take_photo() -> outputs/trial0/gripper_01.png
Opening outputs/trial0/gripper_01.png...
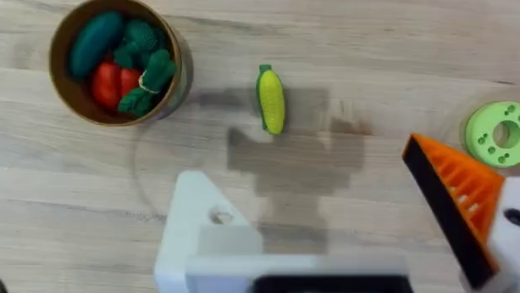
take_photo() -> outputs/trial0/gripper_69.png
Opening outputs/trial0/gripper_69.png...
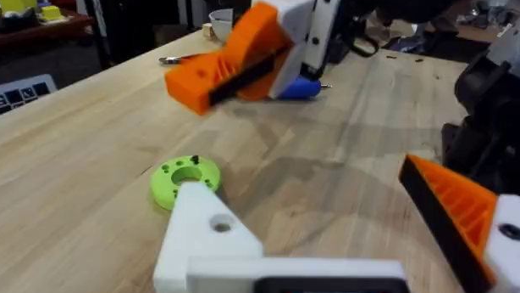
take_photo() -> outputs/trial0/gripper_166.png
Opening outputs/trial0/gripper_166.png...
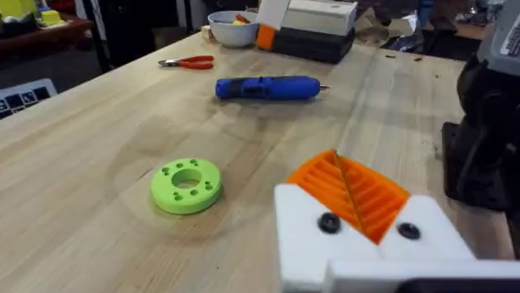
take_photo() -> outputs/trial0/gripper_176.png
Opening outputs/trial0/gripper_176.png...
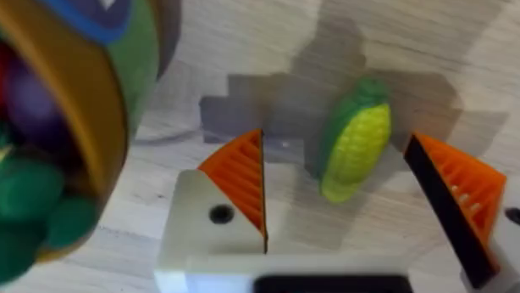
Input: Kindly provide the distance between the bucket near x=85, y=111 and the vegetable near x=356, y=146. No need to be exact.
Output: approx. 148 mm
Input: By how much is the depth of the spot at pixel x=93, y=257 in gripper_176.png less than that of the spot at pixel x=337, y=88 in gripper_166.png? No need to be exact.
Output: 388 mm
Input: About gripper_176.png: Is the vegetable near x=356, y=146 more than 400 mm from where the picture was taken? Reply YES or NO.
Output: NO
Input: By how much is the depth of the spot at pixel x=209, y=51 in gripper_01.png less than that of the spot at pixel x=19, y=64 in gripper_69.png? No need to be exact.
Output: 2427 mm
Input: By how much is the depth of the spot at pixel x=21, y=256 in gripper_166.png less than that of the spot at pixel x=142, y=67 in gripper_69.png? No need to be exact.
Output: 400 mm
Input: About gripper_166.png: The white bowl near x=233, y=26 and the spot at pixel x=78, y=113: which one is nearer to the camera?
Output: the spot at pixel x=78, y=113
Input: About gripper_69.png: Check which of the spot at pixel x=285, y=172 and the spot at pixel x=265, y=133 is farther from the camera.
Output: the spot at pixel x=265, y=133
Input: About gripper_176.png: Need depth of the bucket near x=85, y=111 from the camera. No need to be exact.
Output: approx. 78 mm
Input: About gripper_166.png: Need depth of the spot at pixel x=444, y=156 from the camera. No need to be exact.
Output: approx. 473 mm
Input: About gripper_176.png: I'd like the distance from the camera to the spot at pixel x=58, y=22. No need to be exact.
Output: approx. 74 mm
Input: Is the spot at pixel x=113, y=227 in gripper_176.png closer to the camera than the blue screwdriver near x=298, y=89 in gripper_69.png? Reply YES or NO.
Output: YES
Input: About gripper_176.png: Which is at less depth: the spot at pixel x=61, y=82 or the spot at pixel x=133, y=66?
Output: the spot at pixel x=61, y=82
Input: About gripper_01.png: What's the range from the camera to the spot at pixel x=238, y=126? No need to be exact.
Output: approx. 443 mm
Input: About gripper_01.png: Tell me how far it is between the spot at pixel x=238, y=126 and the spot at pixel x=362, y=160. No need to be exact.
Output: approx. 184 mm
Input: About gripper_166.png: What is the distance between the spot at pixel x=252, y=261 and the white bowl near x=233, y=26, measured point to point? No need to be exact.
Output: approx. 640 mm
